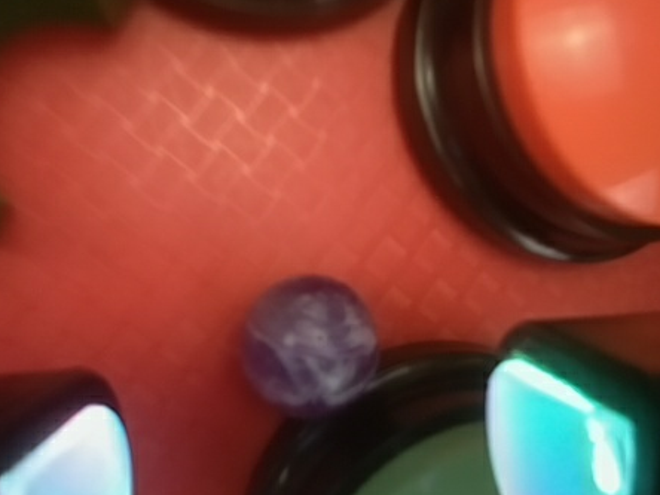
Query: Please tell me the depth of pixel column 82, row 182 as seen from the camera.
Result: Approximately 97 millimeters.
Query: Along the viewing direction, how far away is pixel column 546, row 31?
Result: Approximately 83 millimeters.
Query: For this image, is pixel column 506, row 201 less than 200 millimeters away from the camera?
Result: Yes.
Query: What depth does the camera see pixel column 315, row 361 at?
Result: Approximately 84 millimeters.
